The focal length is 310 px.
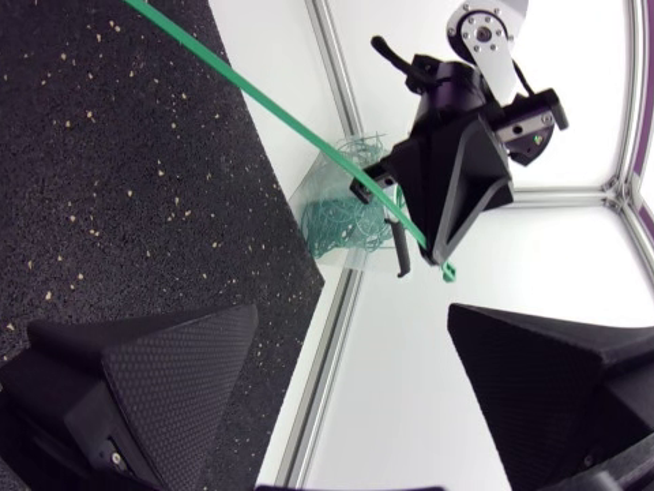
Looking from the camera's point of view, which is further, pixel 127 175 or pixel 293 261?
pixel 293 261

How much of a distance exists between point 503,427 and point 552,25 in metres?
0.76

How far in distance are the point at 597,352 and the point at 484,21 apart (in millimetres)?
238

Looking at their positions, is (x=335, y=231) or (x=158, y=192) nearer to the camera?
(x=158, y=192)

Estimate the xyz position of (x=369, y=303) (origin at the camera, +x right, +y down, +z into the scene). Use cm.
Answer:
(9.4, 12.9, 67.7)

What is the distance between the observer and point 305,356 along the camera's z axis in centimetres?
53.0

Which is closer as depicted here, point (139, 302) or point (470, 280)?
point (139, 302)

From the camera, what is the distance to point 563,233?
0.61m

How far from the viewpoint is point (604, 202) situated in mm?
595

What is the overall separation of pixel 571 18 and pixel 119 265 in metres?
0.87

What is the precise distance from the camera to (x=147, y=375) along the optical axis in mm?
49

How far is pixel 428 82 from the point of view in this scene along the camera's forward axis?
216 millimetres

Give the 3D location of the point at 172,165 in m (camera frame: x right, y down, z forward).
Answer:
(-0.149, -0.074, 0.264)

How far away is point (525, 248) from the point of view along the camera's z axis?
0.63m

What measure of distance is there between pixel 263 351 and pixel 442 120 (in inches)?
13.73

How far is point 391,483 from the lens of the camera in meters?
0.39

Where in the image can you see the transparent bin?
(376,259)

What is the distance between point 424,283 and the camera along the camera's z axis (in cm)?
66.8
